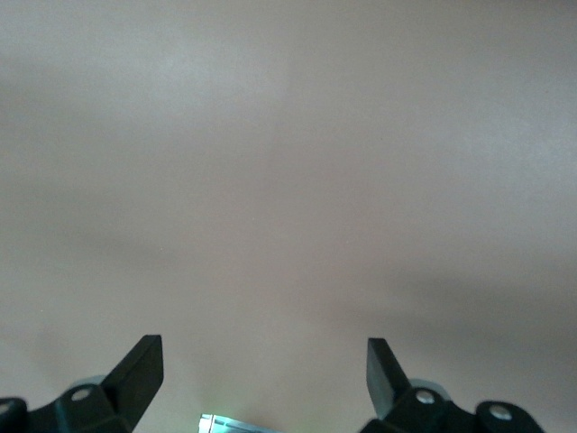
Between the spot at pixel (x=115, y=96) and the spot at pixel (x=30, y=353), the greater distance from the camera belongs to the spot at pixel (x=30, y=353).
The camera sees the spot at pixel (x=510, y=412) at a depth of 0.094 m.
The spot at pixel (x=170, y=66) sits 0.547 m from the camera.
